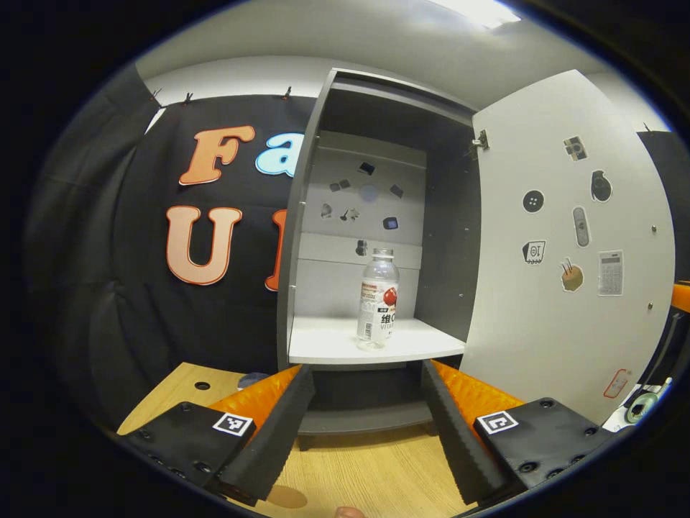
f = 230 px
Operator: If I'm looking through this camera, how far away is the white shelf at pixel <338, 345>? Tell me briefly.
Robot: Maybe 16.6in.
Operator: how far away is the grey cabinet at pixel <309, 216> from the camera in this shot
Tell me briefly.
Robot: About 24.6in.
Operator: Please report how much more distance separates the camera from the point at <555, 353> than from the point at <441, 406>. Tell me briefly.
Robot: Just about 4.2in.
Operator: which is deeper the point at <392, 350> or the point at <187, 170>
Answer in a sentence.
Robot: That would be the point at <187, 170>.
Operator: Work out how far the point at <441, 406> is from the white shelf at pixel <338, 345>. Tell me briefly.
Robot: ~14.0in
Operator: Depth to the point at <406, 191>, please. Tell me briefly.
Robot: Roughly 26.5in.
Operator: How distant is the point at <392, 350> from the grey cabinet at pixel <309, 216>? Tell me briefly.
Robot: Somewhere around 17.2in.
